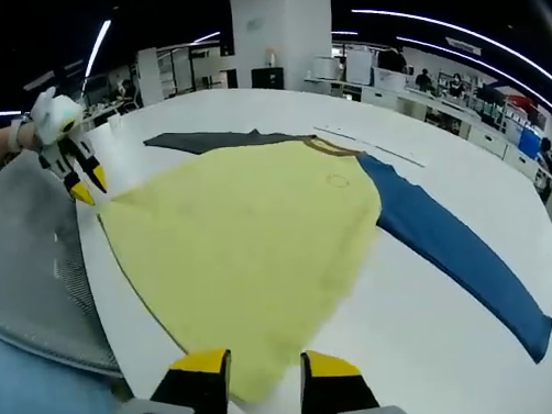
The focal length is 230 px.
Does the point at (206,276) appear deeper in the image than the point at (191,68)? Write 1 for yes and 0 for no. 0
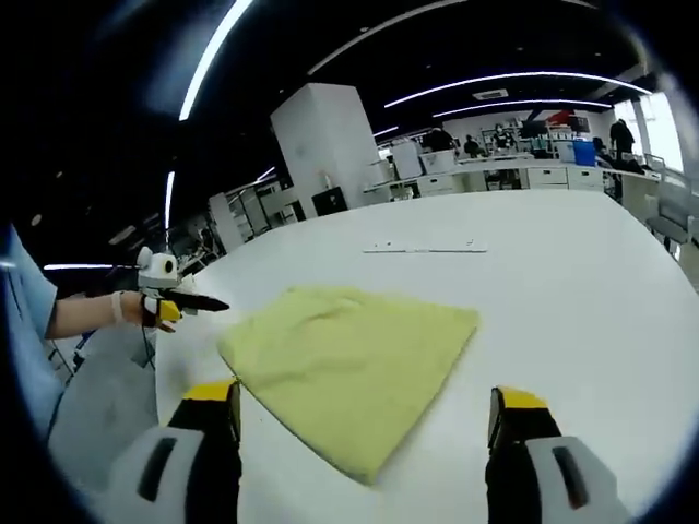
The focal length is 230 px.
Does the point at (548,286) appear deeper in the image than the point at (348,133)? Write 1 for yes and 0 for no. 0
